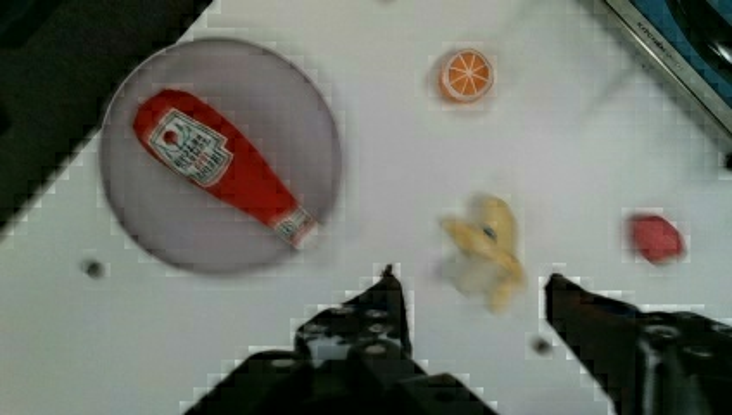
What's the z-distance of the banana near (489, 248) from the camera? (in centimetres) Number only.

56.2

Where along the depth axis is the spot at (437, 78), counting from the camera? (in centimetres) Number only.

56.8

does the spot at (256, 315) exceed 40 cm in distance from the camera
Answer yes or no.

Yes.

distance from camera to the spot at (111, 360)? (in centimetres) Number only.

55.8

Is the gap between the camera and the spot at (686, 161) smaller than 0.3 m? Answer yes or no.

No.

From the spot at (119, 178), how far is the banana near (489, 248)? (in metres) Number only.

0.392

